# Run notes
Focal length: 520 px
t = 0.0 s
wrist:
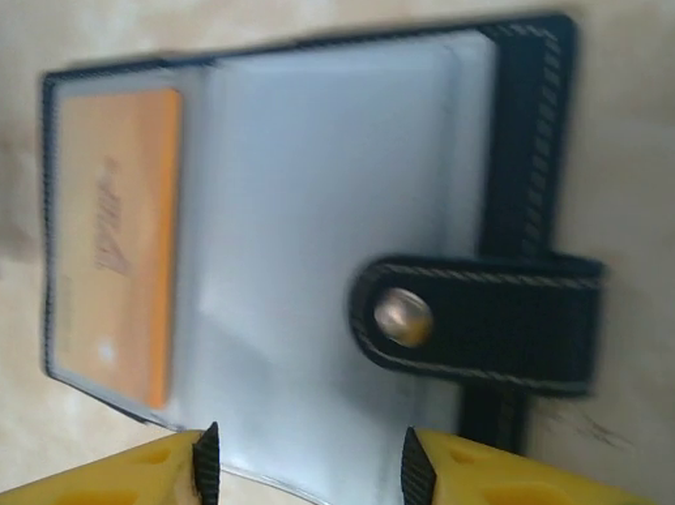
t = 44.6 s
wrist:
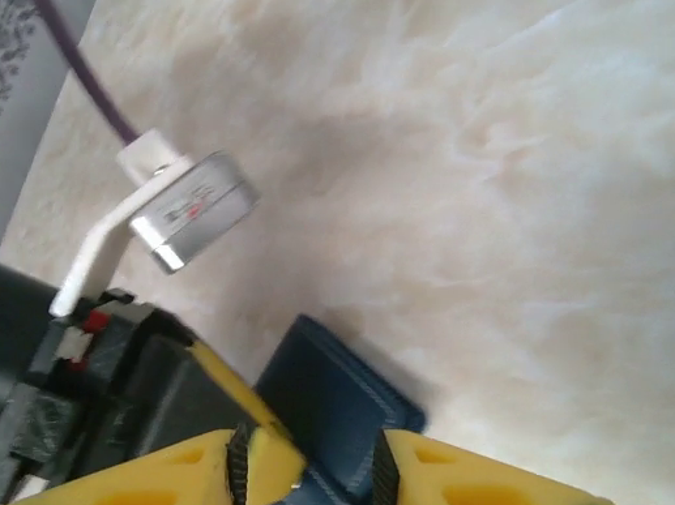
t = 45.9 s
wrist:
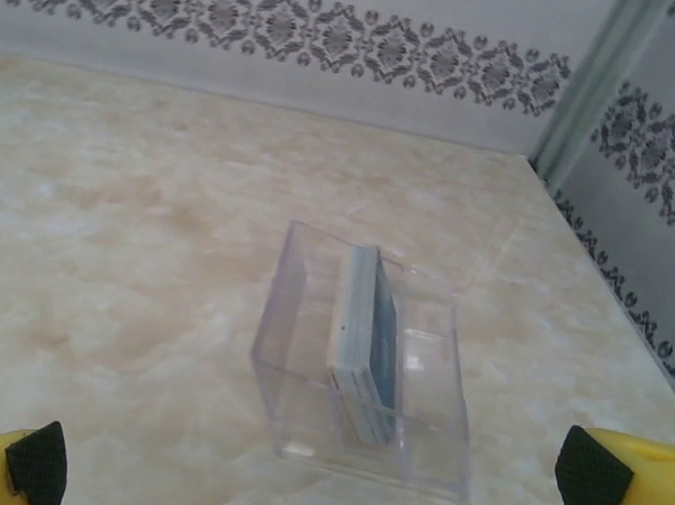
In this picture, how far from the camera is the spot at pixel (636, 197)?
49.8 cm
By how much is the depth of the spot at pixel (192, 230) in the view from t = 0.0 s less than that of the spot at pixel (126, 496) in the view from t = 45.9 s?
8.4 cm
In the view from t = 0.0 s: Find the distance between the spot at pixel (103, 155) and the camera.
14.3 cm
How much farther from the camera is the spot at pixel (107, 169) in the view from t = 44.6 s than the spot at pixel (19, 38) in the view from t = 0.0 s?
26.8 cm
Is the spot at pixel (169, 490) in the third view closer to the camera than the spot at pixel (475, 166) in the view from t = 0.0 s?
no
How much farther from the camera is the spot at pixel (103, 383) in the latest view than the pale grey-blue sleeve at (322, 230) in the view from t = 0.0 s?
13.5 cm
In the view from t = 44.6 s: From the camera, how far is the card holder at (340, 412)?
20.7 cm
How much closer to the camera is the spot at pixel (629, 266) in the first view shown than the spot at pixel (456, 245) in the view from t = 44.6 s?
12.8 cm
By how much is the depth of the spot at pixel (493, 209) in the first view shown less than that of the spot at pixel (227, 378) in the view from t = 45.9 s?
17.6 cm
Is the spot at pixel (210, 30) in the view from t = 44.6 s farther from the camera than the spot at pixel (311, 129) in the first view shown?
yes
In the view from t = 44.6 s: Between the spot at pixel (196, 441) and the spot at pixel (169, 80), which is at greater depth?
the spot at pixel (169, 80)
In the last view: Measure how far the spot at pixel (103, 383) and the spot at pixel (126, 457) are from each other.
4.2 cm
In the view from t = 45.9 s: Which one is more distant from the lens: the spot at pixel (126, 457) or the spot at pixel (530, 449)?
the spot at pixel (530, 449)
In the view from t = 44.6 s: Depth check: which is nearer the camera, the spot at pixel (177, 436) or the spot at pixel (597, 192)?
the spot at pixel (177, 436)
